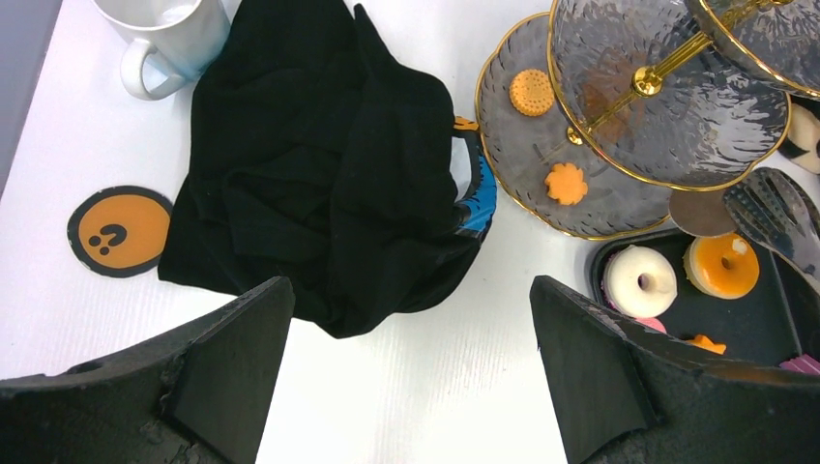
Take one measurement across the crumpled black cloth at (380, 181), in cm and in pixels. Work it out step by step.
Physical size ≈ 28.0 cm
Opposite edges: (191, 118), (491, 219)
Apparent size = √((491 − 191)² + (219 − 118)²) = 317 px
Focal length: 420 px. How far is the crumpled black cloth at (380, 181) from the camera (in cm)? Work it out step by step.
Distance from the camera = focal length × physical size / apparent size = 420 × 28.0 / 317 = 37.1 cm
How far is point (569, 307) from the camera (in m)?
0.113
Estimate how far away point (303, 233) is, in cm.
34.0
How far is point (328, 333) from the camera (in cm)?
34.3
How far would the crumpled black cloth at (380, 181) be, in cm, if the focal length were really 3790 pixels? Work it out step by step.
Distance from the camera = focal length × physical size / apparent size = 3790 × 28.0 / 317 = 334.8 cm
